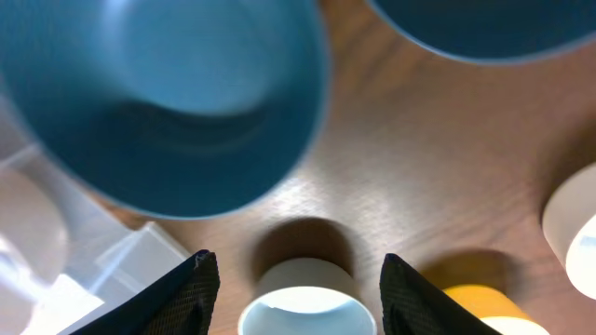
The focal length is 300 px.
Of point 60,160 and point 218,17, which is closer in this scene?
point 60,160

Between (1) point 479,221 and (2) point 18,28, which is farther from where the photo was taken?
(1) point 479,221

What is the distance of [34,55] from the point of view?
17.3cm

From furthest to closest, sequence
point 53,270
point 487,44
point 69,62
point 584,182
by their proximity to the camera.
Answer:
point 53,270 → point 584,182 → point 69,62 → point 487,44

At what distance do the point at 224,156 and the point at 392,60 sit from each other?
137 mm

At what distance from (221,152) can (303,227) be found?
0.100 meters

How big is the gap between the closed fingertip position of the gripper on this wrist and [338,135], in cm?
15.0

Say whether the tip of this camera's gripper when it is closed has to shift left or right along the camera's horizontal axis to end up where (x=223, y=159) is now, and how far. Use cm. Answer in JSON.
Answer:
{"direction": "left", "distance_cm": 5.3}

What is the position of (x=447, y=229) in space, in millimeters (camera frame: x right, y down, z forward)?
(135, 56, 267)

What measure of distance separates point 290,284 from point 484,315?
16.6cm

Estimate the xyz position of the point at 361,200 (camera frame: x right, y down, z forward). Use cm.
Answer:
(5.6, 2.9, 25.5)

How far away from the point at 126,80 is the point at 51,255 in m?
0.203

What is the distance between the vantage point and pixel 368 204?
25.7 centimetres

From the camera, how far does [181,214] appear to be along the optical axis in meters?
0.190

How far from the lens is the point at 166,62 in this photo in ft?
0.681

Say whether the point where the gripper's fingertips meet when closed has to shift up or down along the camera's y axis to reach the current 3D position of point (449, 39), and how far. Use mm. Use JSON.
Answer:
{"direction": "up", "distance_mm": 102}

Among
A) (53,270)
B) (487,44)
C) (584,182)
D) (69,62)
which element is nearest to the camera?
(487,44)

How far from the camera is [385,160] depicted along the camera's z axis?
23.8 cm

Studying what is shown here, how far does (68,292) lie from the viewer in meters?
0.315

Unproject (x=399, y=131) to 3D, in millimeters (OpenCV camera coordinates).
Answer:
(78, -26, 226)

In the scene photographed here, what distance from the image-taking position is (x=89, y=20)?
18.9cm

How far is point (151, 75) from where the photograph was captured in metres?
0.212

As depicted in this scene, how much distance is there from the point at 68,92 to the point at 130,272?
18.7cm

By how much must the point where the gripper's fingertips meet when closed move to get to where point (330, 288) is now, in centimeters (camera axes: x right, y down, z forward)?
(2.8, 6.3, 14.8)

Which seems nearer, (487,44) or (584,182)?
(487,44)

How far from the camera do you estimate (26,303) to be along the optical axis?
1.068 ft

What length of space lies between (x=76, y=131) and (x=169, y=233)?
0.410 ft
